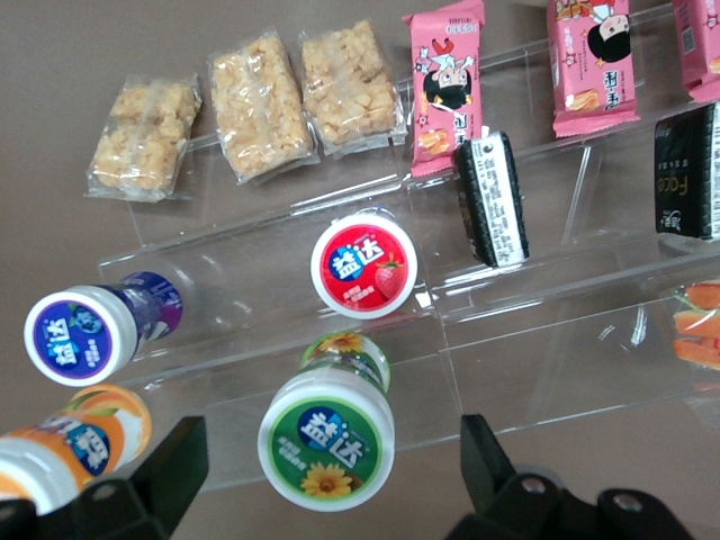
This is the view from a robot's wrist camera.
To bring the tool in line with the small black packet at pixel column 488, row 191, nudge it right.
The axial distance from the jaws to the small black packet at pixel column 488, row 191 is 3.8 in.
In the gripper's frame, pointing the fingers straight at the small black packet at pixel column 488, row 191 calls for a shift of 3.0 in right and 3.4 in up.
